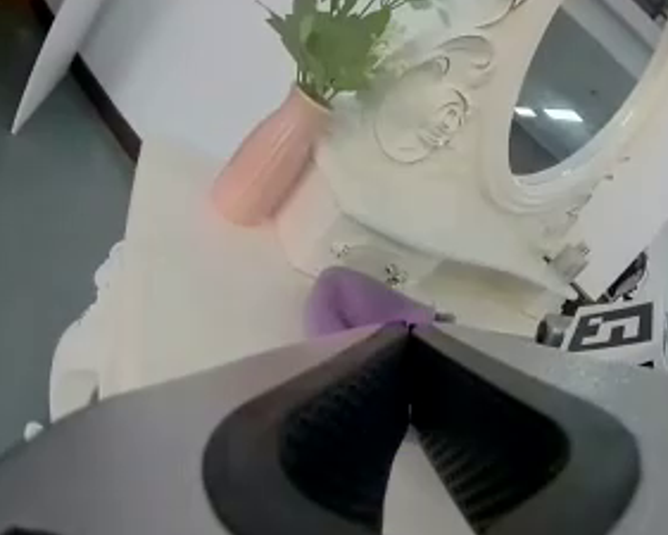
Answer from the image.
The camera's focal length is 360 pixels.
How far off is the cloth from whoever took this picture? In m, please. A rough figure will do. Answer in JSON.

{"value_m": 0.29}

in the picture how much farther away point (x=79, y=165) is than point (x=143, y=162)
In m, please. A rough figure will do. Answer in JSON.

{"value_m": 0.90}

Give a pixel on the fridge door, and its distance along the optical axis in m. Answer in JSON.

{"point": null, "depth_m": null}

